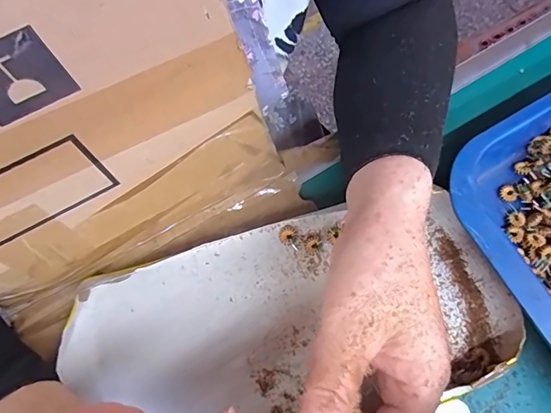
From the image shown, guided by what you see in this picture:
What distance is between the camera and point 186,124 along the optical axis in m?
0.253

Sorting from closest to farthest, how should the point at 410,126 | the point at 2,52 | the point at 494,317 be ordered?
1. the point at 2,52
2. the point at 410,126
3. the point at 494,317

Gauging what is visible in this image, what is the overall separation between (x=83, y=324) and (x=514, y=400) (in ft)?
0.975

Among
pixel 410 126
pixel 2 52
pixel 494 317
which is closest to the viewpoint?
pixel 2 52

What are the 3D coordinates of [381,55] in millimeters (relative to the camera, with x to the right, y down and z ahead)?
(72, -102, 296)

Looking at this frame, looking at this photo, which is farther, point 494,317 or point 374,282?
point 494,317

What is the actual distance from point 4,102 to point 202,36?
0.089m

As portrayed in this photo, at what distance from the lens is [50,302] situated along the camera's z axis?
12.68 inches

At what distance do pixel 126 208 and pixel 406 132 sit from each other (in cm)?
17.9

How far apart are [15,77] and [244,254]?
180 millimetres

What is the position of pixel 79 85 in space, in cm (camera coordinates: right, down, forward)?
(-8.6, -5.4, 20.3)

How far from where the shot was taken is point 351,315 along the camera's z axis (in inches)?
7.75

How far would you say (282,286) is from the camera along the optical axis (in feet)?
1.027

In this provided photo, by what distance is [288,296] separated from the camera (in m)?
0.312

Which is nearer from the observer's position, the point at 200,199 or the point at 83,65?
the point at 83,65

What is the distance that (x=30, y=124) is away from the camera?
208mm

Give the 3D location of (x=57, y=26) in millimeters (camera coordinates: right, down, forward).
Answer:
(-85, -70, 179)

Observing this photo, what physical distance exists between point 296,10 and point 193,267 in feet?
0.613

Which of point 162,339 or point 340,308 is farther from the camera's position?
point 162,339

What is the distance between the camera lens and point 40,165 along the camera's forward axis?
228 mm

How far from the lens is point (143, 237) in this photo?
12.55 inches

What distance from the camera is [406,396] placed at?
0.637ft
